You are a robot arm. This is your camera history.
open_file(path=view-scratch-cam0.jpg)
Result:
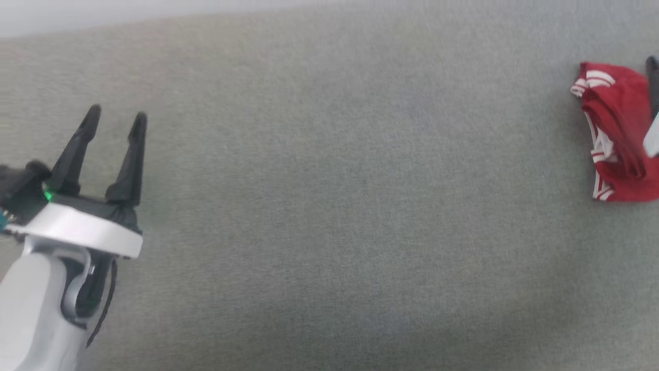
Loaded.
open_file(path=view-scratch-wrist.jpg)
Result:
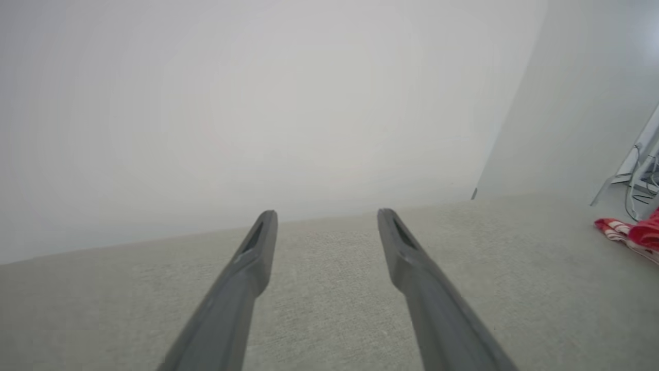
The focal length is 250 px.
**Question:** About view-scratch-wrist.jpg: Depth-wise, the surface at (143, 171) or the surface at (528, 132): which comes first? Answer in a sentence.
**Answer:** The nearer to the camera, of the surface at (143, 171) and the surface at (528, 132), is the surface at (143, 171).

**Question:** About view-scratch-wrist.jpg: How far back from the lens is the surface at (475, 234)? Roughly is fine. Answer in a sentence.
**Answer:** The distance from the camera to the surface at (475, 234) is 349 mm.

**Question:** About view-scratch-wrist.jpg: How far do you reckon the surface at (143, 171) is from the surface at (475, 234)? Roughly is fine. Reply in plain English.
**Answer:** Straight-line distance, the surface at (143, 171) to the surface at (475, 234): 505 mm.

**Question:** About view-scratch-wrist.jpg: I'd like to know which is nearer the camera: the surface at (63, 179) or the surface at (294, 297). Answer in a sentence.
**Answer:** Checking the surface at (63, 179) against the surface at (294, 297), the one with less depth is the surface at (294, 297).

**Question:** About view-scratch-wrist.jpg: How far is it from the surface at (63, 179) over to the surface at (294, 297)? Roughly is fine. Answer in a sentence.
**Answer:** Measured in 3D, the distance from the surface at (63, 179) to the surface at (294, 297) is 392 mm.

